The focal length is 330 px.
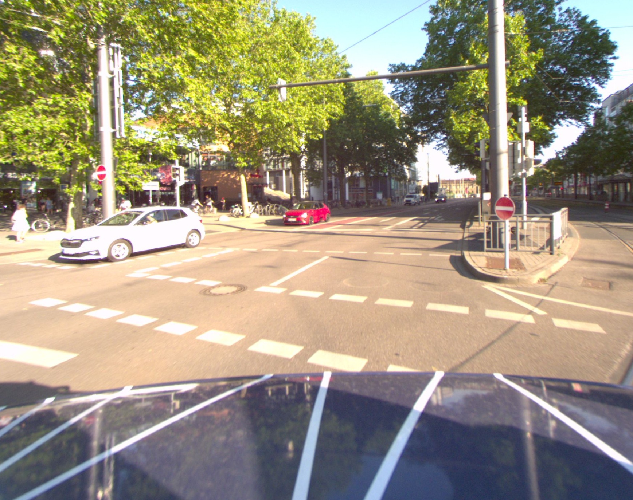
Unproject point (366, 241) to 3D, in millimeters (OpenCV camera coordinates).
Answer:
(2001, -392, 13226)

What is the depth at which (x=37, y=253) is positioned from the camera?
1217 centimetres

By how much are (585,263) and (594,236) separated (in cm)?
697

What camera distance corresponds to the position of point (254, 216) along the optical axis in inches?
1033

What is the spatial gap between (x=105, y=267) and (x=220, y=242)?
4.83 m

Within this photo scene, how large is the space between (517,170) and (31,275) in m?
16.2

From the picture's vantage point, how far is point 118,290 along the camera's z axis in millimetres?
6690

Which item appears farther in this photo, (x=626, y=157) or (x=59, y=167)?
(x=626, y=157)

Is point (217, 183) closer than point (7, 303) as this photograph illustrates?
No

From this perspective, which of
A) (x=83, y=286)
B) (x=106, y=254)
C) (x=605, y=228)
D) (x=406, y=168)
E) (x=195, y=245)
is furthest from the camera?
(x=406, y=168)

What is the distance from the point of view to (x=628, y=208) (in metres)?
28.5

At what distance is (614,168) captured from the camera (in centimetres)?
3886

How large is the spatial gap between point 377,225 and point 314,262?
12.4 metres

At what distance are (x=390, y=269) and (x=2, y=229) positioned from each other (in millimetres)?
24458

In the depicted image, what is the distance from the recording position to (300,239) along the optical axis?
13.8 m

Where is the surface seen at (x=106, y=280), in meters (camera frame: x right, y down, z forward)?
(-4.61, 0.63, 7.64)

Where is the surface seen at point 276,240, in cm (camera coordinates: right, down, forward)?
(-164, -45, 1394)

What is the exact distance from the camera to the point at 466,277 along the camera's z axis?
689 cm

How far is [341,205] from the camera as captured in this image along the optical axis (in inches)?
1753

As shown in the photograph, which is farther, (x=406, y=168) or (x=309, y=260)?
(x=406, y=168)

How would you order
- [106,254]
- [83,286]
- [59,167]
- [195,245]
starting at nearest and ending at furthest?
1. [83,286]
2. [106,254]
3. [195,245]
4. [59,167]

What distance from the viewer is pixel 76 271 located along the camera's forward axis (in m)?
8.89

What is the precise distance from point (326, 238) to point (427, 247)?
4428 millimetres
